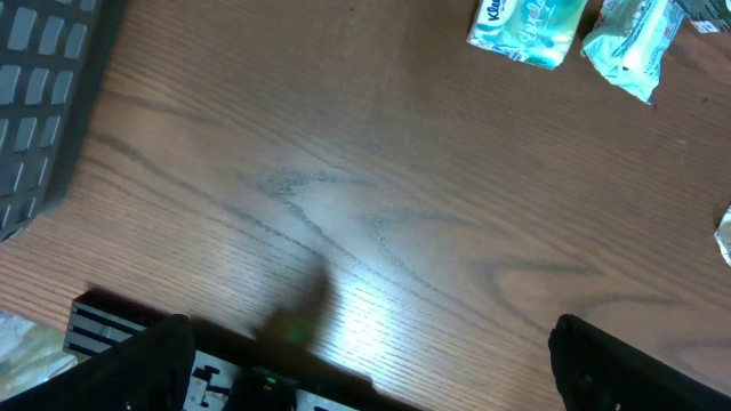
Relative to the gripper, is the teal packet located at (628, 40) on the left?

Nope

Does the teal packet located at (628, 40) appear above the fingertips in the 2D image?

Yep

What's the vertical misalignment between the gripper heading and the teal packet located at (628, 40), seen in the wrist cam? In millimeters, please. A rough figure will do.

64mm up

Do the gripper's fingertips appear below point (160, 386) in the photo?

Nope

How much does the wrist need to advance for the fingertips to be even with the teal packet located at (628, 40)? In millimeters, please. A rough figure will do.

211mm

